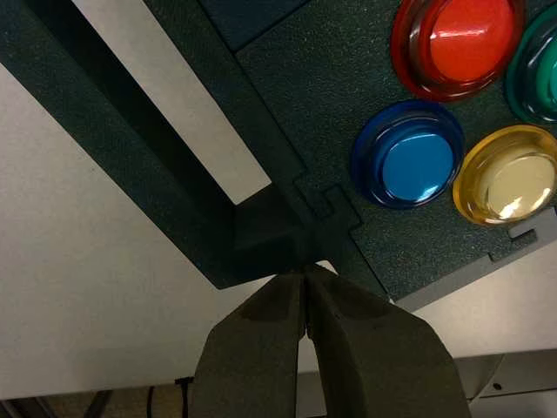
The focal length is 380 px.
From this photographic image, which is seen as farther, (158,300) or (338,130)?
(158,300)

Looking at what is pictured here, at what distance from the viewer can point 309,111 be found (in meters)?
0.102

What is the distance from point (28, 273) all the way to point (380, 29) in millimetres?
238

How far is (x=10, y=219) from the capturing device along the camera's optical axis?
20.9 cm

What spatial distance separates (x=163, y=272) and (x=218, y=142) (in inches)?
3.62

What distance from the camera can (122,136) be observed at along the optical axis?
0.097 meters

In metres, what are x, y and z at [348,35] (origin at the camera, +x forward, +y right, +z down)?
(0.094, 0.017, -0.043)

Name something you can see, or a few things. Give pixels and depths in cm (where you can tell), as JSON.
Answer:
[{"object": "end handle", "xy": [171, 183], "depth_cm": 10.6}, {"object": "blue button", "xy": [407, 164]}]

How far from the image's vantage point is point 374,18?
0.092 meters

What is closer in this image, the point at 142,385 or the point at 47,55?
the point at 47,55

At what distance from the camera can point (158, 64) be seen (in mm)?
180

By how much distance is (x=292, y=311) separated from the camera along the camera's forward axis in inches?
3.72

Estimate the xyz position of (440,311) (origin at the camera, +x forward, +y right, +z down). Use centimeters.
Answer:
(27.0, 11.7, 7.4)

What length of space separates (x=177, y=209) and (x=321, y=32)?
62 millimetres

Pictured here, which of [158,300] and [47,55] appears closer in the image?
[47,55]

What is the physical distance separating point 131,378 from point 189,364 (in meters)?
0.045

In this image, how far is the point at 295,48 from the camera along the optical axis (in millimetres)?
94

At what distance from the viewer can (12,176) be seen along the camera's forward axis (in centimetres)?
19.8
